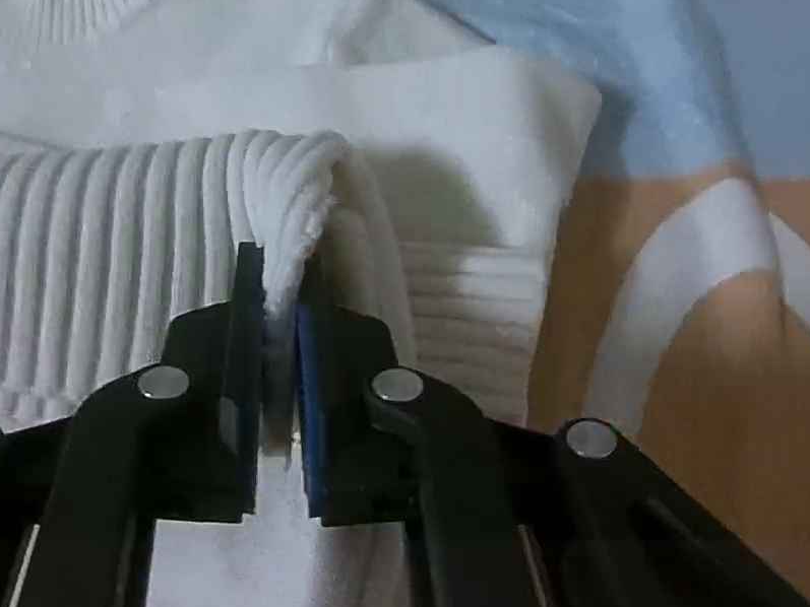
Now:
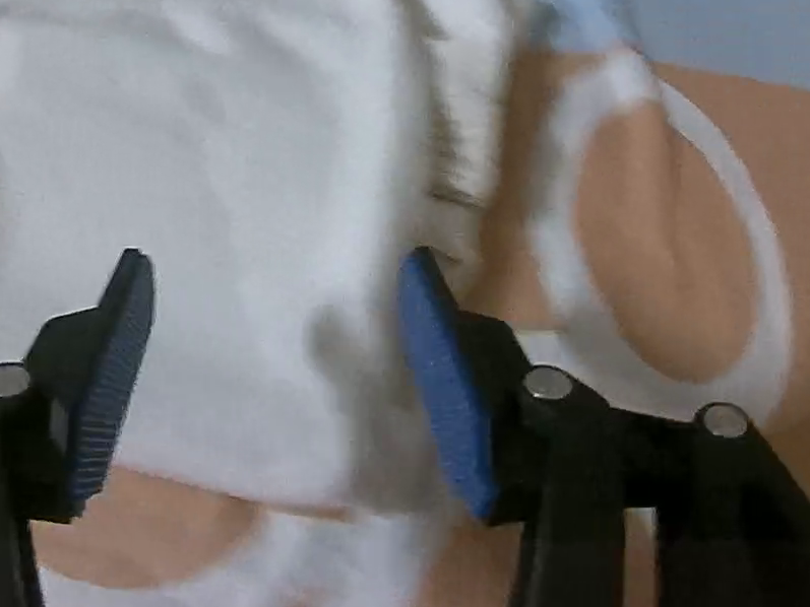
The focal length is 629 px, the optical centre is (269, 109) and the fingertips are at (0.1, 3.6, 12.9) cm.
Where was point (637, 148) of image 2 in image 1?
[735, 355]
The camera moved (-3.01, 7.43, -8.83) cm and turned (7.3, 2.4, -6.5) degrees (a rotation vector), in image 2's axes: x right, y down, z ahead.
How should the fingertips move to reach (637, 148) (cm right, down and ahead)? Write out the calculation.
Same point in image 1: (735, 355)
Lens distortion: too large to triangulate
Depth ≈ 20.0 cm
Right of the camera ≈ 13.4 cm
Down from the camera ≈ 1.4 cm
Offset = (right, down, depth) - fingertips = (13.4, 1.4, 20.0) - (0.1, 3.6, 12.9) = (13.3, -2.2, 7.1) cm
Between the fingers? no
